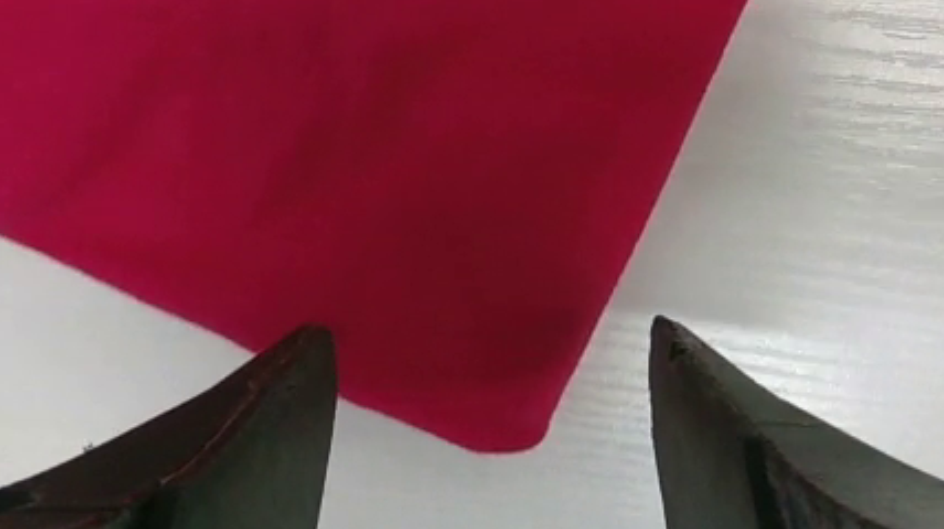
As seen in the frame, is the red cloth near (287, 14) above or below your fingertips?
The red cloth near (287, 14) appears above the fingertips in the frame.
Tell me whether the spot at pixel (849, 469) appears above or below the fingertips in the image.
The spot at pixel (849, 469) appears below the fingertips in the image.
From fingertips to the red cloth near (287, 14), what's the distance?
I estimate 71 millimetres.
